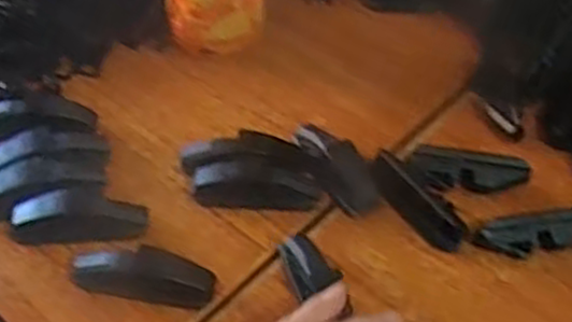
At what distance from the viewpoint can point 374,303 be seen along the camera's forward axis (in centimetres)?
41.2

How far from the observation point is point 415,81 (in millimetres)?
544

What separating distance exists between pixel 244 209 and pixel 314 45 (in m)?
0.160

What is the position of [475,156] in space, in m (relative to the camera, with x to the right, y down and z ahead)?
(0.114, -0.002, 0.474)

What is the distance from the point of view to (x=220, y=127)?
502 millimetres

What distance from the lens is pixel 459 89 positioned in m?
0.540

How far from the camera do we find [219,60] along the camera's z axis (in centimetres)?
54.2

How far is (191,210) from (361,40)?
20.0 centimetres

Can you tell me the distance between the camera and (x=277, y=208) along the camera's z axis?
1.498ft

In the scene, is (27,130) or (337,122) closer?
(27,130)

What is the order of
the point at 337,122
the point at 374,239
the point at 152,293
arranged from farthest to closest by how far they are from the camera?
the point at 337,122 > the point at 374,239 > the point at 152,293

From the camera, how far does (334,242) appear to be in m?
0.441

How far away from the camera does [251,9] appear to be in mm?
525

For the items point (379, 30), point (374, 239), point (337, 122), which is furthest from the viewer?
point (379, 30)

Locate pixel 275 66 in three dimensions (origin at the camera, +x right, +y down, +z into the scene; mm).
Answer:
(-7, -65, 542)

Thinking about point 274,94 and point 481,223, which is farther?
point 274,94

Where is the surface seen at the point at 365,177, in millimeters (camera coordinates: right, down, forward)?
(46, 10, 457)

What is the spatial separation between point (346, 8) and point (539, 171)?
7.72 inches

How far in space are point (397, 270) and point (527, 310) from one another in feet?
0.235

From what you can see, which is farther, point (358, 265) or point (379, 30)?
point (379, 30)

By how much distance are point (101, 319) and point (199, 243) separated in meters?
0.070

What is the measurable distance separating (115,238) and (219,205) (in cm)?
6.3

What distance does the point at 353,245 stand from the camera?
1.444 ft
